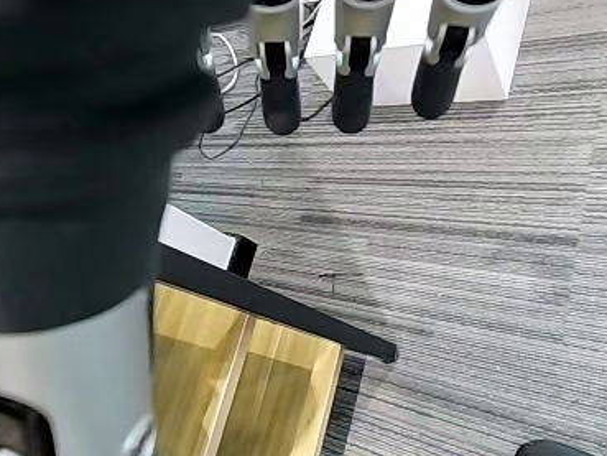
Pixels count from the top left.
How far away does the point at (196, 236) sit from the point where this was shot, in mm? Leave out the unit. 745
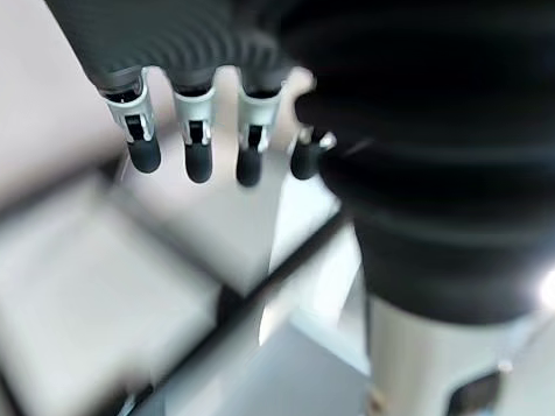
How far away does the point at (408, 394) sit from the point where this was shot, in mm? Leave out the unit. 83
